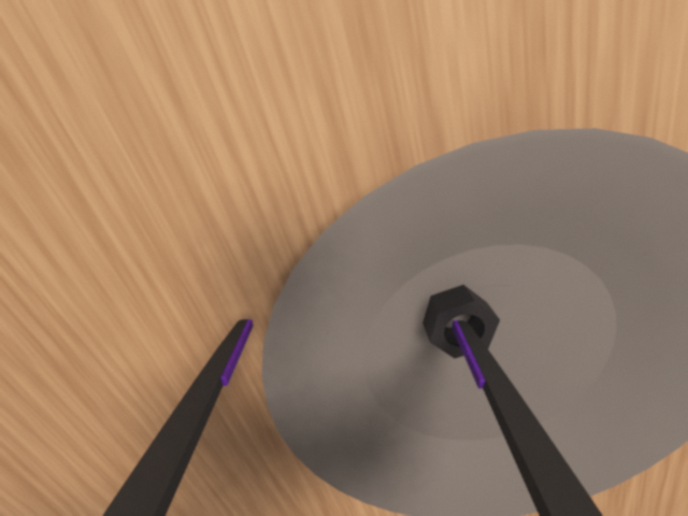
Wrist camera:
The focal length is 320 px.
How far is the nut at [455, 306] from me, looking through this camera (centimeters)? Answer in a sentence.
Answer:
The nut at [455, 306] lies at roughly 12.7 cm from the camera.
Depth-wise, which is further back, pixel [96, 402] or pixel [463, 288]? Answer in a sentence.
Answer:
Between pixel [96, 402] and pixel [463, 288], the one lying at greater depth is pixel [96, 402].
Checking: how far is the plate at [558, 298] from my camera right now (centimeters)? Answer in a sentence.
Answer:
Measured from the camera, the plate at [558, 298] is 14.1 cm away.
